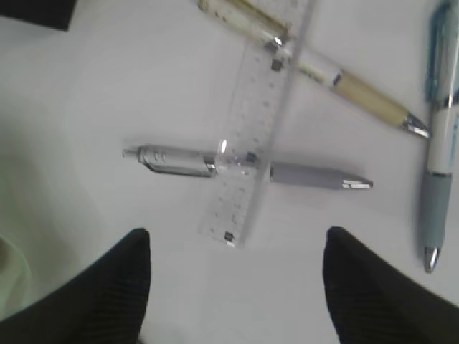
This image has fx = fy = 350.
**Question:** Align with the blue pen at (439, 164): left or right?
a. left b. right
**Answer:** b. right

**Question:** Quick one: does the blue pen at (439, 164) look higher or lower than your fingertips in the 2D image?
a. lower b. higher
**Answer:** b. higher

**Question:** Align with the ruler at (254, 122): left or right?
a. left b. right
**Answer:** b. right

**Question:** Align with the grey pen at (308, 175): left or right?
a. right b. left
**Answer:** a. right

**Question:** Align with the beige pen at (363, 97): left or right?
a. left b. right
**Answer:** b. right

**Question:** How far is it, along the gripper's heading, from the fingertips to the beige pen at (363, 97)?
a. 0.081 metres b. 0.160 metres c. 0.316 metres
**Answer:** a. 0.081 metres

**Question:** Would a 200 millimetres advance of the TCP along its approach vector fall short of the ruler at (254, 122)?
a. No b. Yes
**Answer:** a. No

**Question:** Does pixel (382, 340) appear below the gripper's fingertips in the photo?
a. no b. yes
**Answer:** b. yes

